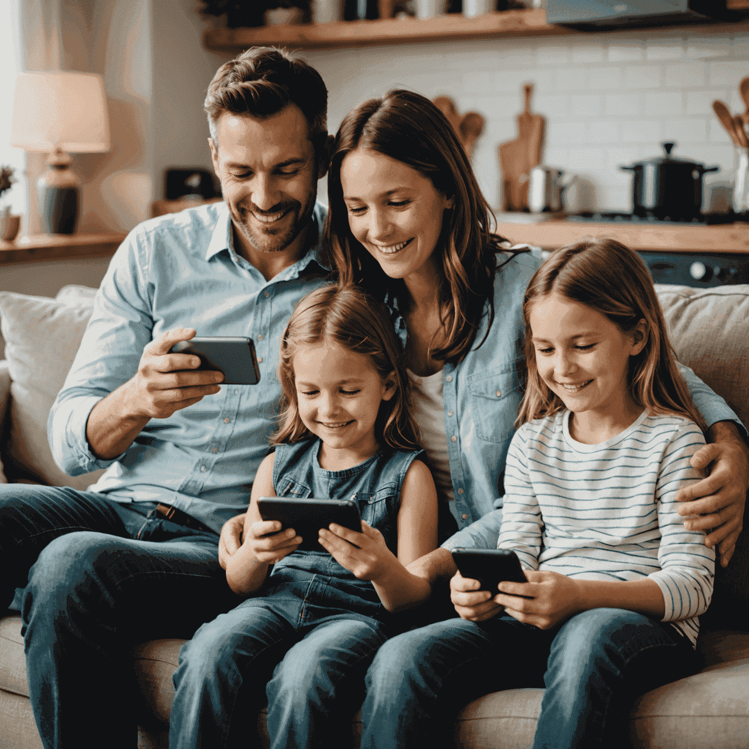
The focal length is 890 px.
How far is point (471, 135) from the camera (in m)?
4.199
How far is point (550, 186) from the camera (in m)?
3.818
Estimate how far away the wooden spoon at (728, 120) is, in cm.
361.9
